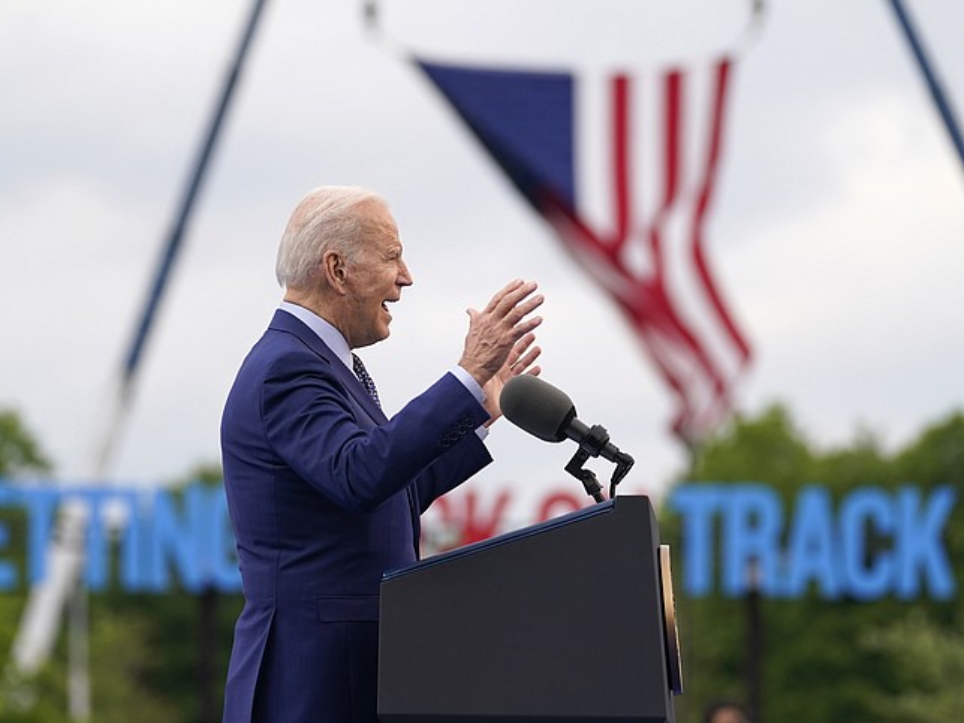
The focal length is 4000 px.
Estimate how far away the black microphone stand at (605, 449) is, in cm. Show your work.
Edge pixels: (567, 429), (620, 483)
Actual size across the line of sight ≈ 13.6 cm
Size in the image = √((620 − 567)² + (483 − 429)²) = 76 px
Distance = focal length × actual size / size in the image = 4000 × 13.6 / 76 = 715.8 cm
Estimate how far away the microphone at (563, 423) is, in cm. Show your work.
Edge pixels: (501, 391), (633, 462)
Actual size across the line of sight ≈ 27.0 cm
Size in the image = √((633 − 501)² + (462 − 391)²) = 150 px
Distance = focal length × actual size / size in the image = 4000 × 27.0 / 150 = 720.0 cm
